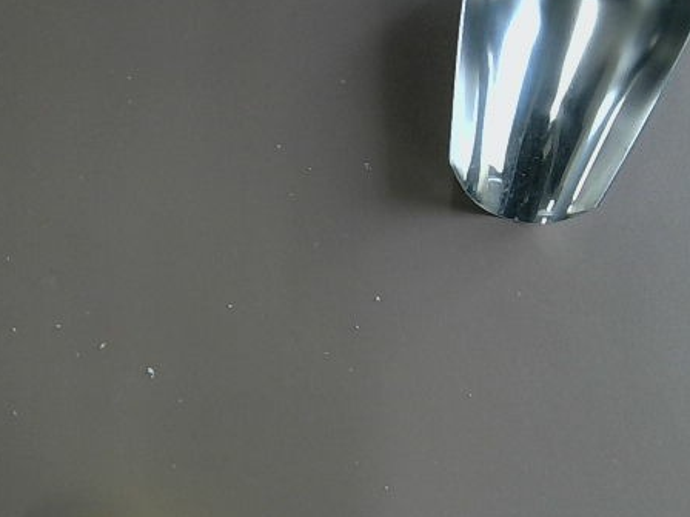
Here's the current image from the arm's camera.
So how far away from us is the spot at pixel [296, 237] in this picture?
~344 millimeters.
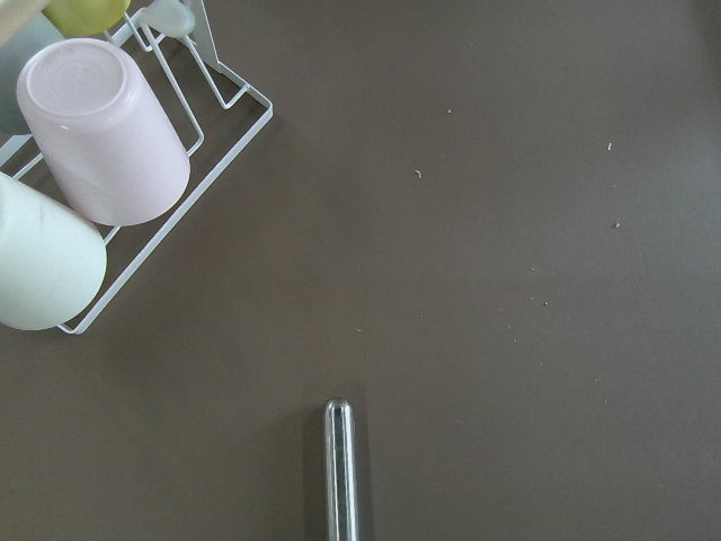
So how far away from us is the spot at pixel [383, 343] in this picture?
~408 millimeters.
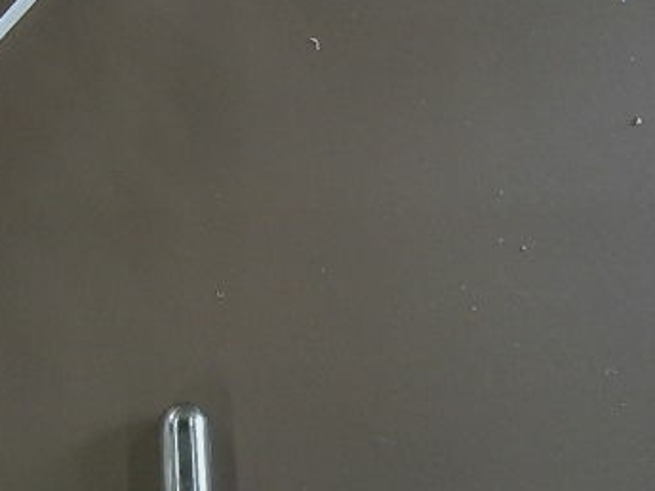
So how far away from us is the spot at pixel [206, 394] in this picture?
~418 millimeters.
